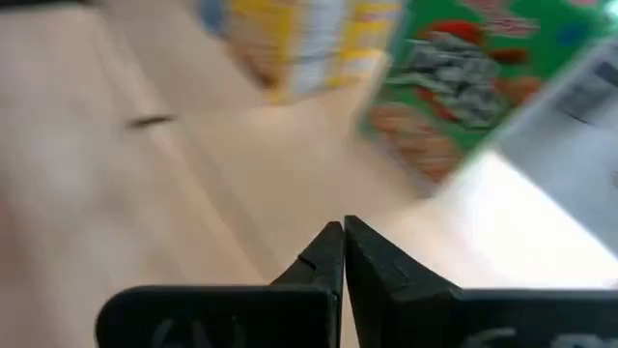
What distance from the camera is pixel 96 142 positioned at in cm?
32.6

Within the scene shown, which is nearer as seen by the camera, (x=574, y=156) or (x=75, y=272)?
(x=75, y=272)

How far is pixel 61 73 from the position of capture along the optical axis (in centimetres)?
36.4

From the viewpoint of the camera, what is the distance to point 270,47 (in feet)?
0.610

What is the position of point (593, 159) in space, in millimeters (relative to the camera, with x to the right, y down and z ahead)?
(1802, -89, 2008)

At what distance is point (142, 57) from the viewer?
20.8cm

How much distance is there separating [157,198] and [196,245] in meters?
0.064

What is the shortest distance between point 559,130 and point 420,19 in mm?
2555

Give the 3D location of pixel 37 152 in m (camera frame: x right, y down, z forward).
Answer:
(-0.276, -0.020, 0.305)

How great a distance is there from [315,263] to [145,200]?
11.40 inches

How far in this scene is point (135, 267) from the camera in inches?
10.64

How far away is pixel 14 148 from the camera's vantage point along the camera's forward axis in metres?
0.302

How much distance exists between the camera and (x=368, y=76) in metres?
0.256

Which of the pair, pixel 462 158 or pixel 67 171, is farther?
pixel 67 171

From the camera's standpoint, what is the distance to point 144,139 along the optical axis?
34.4 cm

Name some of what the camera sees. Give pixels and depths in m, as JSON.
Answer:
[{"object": "box", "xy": [463, 87], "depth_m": 0.140}]

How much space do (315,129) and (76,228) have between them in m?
0.237

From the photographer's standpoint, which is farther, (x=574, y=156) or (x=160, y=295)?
(x=574, y=156)
